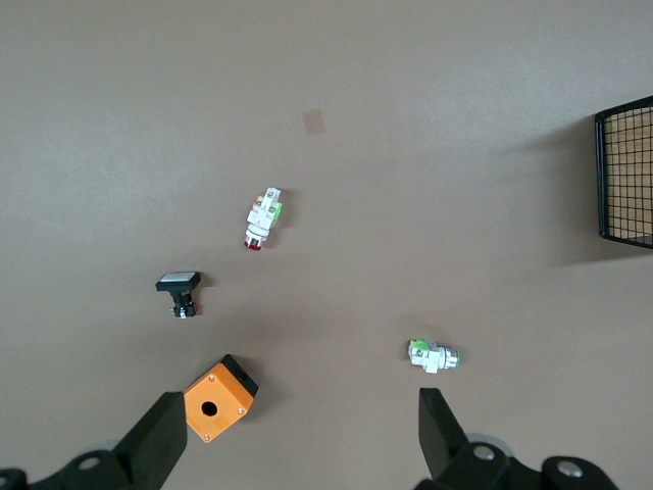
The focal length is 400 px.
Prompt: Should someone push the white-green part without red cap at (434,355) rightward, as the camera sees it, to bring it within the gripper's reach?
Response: no

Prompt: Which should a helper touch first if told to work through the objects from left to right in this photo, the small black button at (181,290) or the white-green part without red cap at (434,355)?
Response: the small black button

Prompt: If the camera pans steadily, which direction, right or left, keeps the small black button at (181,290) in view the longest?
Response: left

